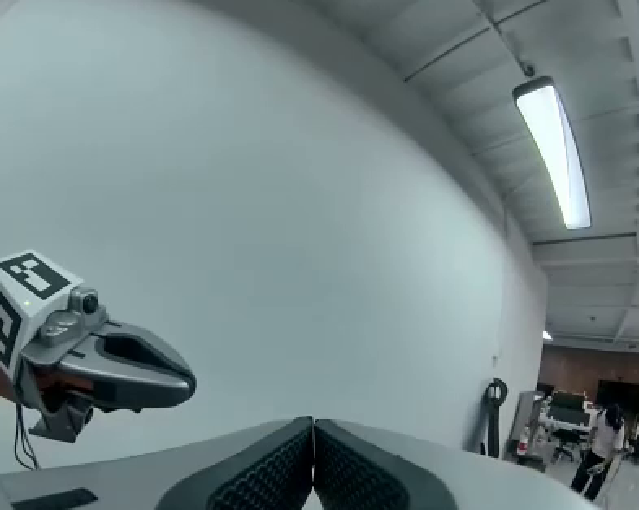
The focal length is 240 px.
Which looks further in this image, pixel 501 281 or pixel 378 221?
pixel 501 281

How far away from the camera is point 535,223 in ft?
6.07

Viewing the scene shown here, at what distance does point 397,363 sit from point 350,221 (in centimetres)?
57.3

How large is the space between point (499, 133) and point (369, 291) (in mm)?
1348

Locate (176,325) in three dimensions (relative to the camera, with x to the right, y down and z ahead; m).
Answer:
(-0.344, 0.160, 0.518)

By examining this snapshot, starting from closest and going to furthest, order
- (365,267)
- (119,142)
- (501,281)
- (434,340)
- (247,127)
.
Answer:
(119,142) < (247,127) < (365,267) < (434,340) < (501,281)

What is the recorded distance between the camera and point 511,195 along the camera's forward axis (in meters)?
1.69

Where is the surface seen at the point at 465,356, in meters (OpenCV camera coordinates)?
(0.821, 0.540, 1.163)

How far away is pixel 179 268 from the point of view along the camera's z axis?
54.4 centimetres

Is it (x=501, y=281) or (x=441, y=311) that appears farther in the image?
(x=501, y=281)

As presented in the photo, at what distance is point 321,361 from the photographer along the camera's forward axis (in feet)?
2.31

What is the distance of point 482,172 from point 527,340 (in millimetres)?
1682

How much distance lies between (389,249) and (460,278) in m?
0.57

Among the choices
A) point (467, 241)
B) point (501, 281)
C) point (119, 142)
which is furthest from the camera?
point (501, 281)

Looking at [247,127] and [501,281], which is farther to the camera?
[501,281]

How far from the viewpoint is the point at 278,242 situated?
0.69m

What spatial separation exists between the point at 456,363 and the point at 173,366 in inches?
53.10

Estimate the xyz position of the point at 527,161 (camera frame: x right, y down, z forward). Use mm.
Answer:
(1380, -679, 1344)

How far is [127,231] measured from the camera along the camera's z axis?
49.3cm

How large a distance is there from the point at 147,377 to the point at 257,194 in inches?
23.53

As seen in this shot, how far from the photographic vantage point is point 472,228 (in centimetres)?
133.2

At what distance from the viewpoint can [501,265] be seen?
5.072 feet

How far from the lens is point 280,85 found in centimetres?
76.7
